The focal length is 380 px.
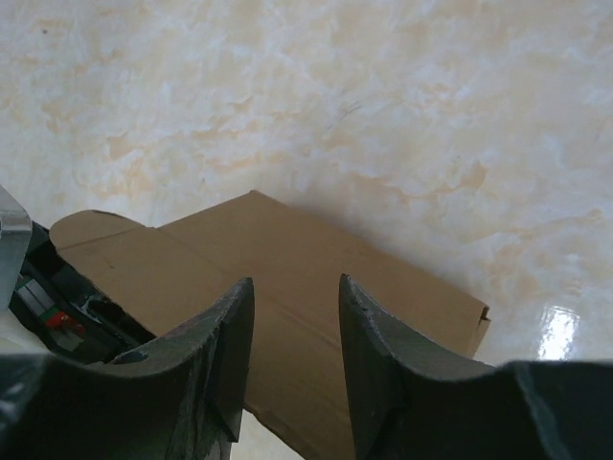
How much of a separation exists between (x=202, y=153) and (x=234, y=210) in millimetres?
127

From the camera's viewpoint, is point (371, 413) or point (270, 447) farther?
point (270, 447)

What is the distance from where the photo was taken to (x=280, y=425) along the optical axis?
0.431ft

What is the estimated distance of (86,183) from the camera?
1.338 feet

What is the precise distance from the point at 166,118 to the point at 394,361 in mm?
377

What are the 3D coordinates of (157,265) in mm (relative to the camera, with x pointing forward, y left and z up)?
(183, 73, -16)

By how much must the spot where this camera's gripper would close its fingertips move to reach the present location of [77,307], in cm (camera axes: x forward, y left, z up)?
(0.9, 9.4, -1.1)

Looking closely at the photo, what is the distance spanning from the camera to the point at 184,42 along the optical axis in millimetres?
386

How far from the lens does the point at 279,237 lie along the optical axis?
24.4cm

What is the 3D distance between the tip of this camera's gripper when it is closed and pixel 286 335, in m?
0.031

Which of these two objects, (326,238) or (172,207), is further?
(172,207)

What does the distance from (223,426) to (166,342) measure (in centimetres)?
2.4

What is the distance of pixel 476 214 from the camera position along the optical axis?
0.269m

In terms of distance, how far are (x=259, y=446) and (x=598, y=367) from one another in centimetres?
32.1

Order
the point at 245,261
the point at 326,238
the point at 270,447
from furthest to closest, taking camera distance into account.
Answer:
1. the point at 270,447
2. the point at 326,238
3. the point at 245,261

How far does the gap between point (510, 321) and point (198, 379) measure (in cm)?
24.8

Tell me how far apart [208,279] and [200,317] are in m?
0.087

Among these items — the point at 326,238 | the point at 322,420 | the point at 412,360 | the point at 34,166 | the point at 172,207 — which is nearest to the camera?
the point at 412,360

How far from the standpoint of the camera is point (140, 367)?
64 mm

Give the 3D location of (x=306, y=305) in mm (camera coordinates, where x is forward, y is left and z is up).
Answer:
(189, 0, -36)

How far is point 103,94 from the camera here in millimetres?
416

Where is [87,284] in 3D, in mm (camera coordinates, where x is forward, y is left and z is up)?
(165, 97, -23)

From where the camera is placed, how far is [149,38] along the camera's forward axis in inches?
15.87

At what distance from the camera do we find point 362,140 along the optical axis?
0.306 meters

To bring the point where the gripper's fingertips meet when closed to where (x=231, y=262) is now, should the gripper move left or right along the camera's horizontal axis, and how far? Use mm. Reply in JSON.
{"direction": "left", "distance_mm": 37}

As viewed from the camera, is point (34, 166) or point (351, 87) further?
point (34, 166)

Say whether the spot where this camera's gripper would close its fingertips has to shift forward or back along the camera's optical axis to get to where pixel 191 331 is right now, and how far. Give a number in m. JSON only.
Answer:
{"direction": "back", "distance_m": 0.059}
